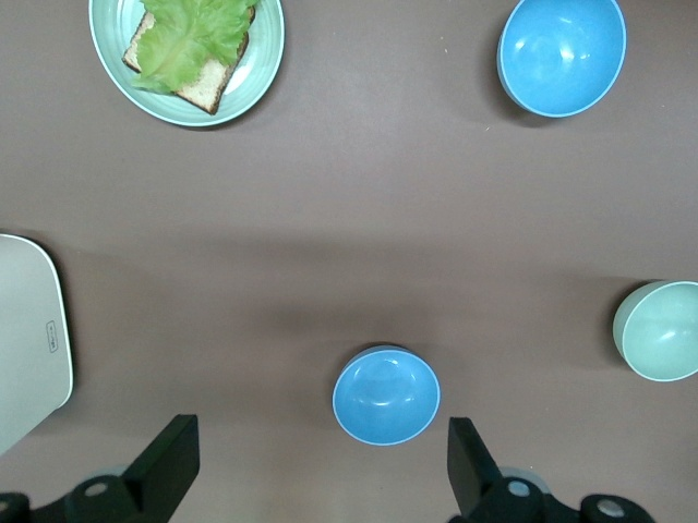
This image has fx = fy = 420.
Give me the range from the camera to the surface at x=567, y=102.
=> Around 0.479 m.
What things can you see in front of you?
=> I can see a plate with lettuce on bread, two blue bowls, a pale green bowl, a whitish flat object at the left edge, and my black gripper fingers.
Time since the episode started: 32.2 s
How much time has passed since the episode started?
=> It has been 32.2 seconds since the episode started.
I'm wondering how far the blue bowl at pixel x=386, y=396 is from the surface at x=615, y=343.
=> Around 0.310 m.
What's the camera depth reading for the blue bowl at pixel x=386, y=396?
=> Around 0.566 m.
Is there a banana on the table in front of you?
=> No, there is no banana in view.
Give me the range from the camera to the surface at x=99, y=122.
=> Around 0.484 m.
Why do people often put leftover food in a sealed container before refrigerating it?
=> A sealed container helps keep the food from drying out and stops smells from spreading.
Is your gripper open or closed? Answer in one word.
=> Open
